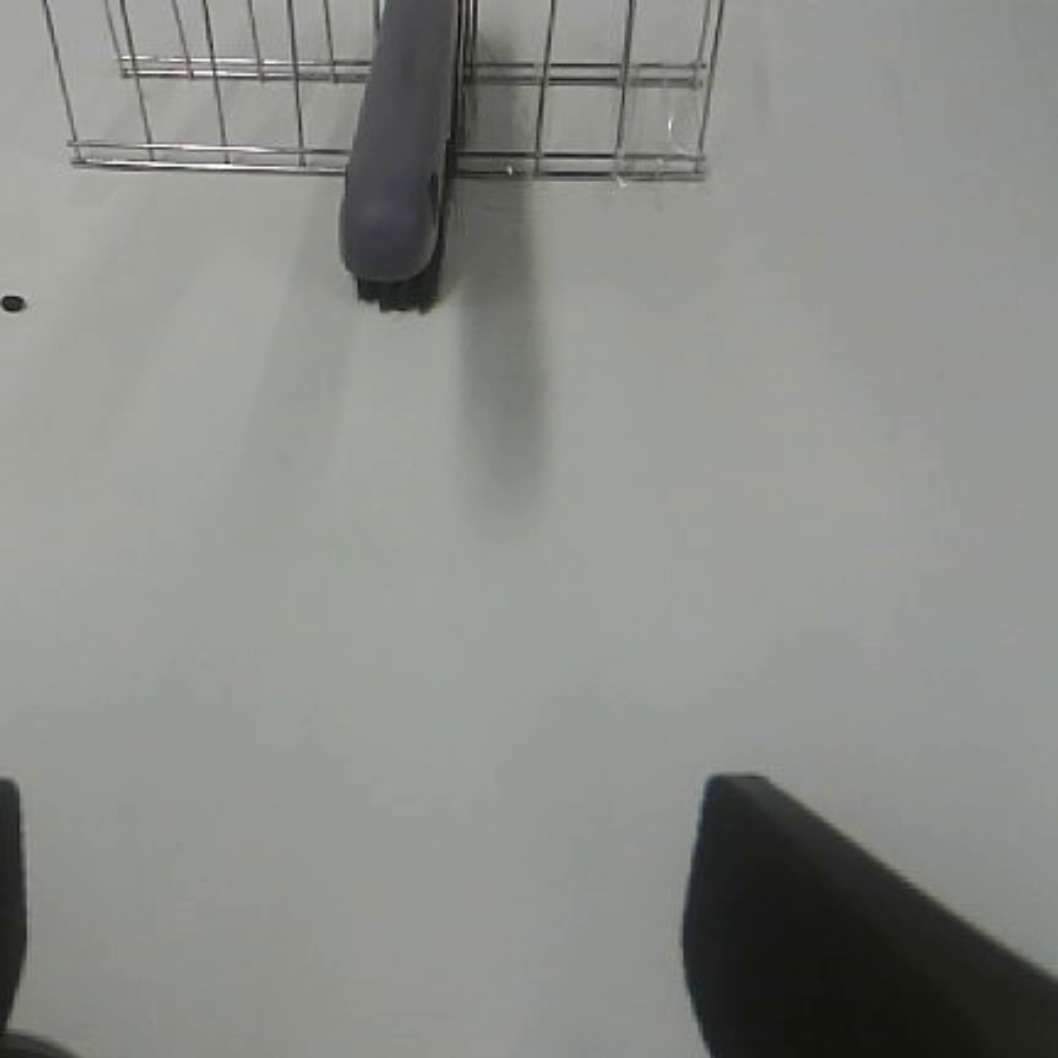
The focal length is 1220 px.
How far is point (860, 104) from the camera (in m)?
0.59
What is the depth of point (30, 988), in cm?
34.6
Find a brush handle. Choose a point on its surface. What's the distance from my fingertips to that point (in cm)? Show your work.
Where the fingertips would meet: at (355, 864), depth ≈ 12.0 cm
Brush handle: at (393, 197), depth ≈ 34.4 cm
Forward = object depth − fingertip depth = 34.4 − 12.0 = 22.4 cm
Right of the fingertips ≈ 1.1 cm
Down from the fingertips ≈ -12.9 cm
Distance = √(forward² + right² + down²) = √(22.4² + 1.1² + (-12.9)²) = 25.9 cm
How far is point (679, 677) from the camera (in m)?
0.40
